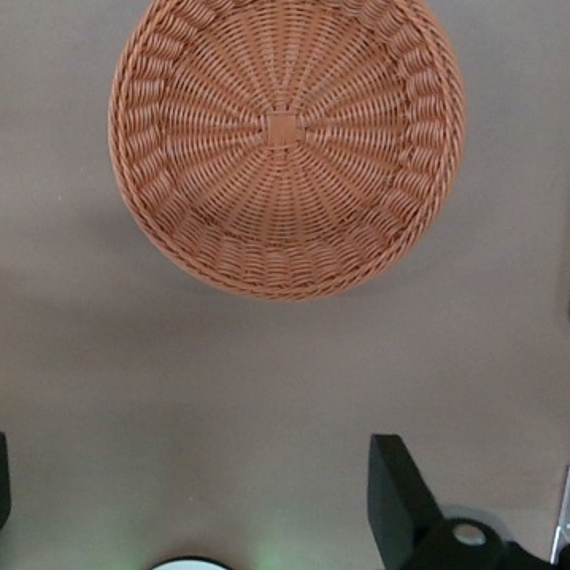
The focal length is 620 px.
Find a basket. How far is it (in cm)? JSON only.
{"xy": [289, 96], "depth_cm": 53.5}
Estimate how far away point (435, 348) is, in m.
0.611
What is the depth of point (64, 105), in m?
0.565
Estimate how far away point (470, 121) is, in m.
0.550
